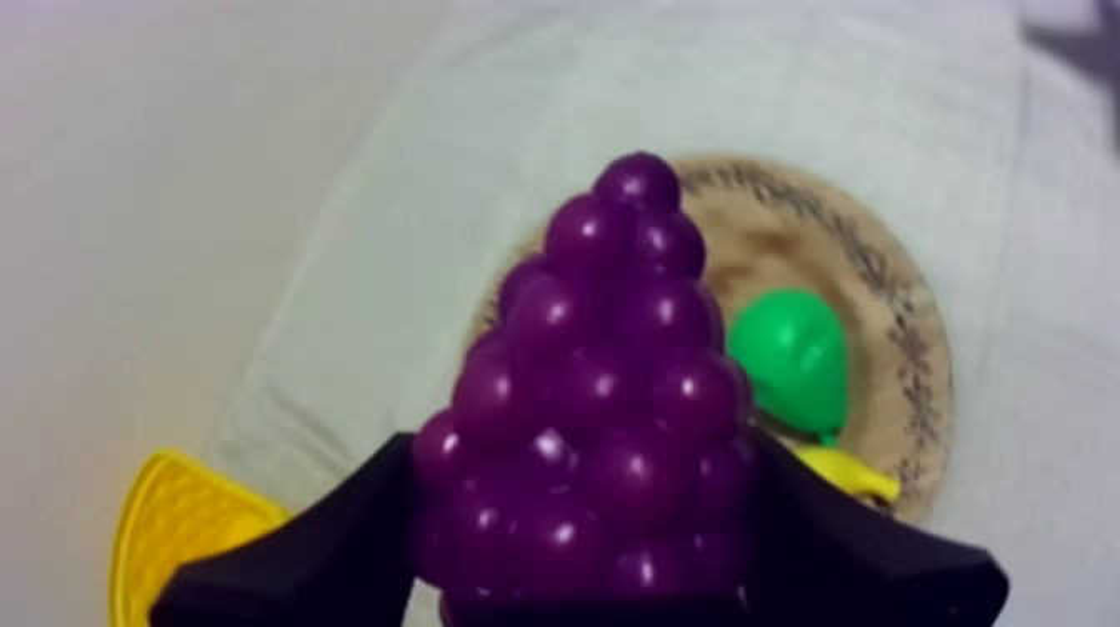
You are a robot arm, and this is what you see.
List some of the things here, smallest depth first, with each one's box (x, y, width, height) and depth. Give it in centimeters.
yellow banana: [795, 445, 105, 59]; 32.3 cm
green plastic fruit: [728, 288, 122, 156]; 32.4 cm
white cloth: [208, 0, 912, 627]; 36.2 cm
brown round plate: [470, 157, 482, 367]; 41.3 cm
yellow plastic basket: [110, 450, 178, 177]; 46.5 cm

